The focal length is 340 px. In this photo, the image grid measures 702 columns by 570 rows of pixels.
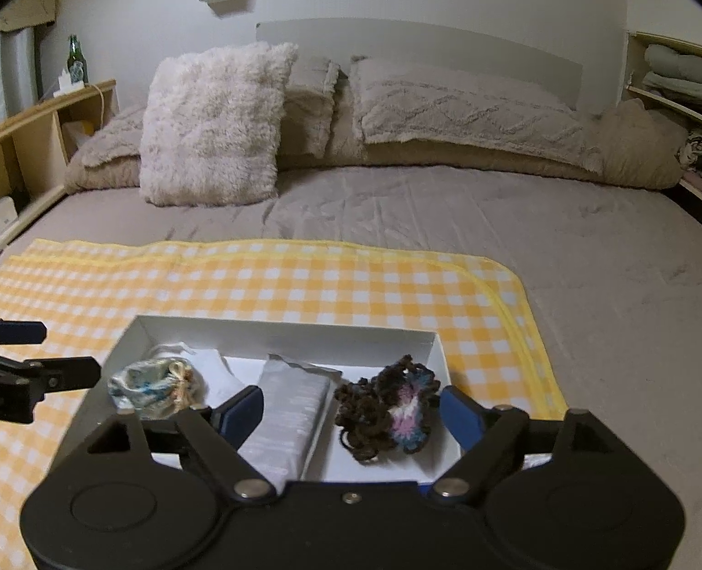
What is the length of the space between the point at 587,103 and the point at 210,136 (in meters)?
1.315

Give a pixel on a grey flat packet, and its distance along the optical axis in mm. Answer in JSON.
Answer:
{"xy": [293, 409], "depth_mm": 263}

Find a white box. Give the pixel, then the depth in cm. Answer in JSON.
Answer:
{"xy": [284, 339], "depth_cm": 31.8}

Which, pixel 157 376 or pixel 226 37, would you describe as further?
pixel 226 37

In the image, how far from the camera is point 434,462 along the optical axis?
0.239 meters

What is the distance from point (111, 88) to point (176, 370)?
1.229m

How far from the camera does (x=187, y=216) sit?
2.002 ft

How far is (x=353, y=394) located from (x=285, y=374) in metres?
0.083

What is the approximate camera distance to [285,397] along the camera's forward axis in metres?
0.275

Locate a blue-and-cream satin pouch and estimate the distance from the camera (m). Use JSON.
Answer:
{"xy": [153, 391], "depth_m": 0.244}

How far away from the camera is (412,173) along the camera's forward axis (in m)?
0.747

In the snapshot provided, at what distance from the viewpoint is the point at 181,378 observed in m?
0.263

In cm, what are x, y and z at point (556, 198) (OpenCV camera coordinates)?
(47.3, -20.8, 66.7)

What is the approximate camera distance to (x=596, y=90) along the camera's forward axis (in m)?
0.906

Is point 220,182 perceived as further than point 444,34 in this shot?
No

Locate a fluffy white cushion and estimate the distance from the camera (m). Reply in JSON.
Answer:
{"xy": [215, 126], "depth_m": 0.580}

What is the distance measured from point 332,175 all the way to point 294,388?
57.2 centimetres

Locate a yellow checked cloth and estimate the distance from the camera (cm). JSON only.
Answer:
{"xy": [256, 282], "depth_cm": 43.3}

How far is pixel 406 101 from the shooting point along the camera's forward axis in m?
0.717

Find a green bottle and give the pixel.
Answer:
[77,58]

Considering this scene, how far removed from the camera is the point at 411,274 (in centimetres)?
44.5

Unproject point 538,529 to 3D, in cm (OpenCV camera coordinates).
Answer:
(3.0, 3.9, 3.8)

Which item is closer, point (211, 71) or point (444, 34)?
point (211, 71)
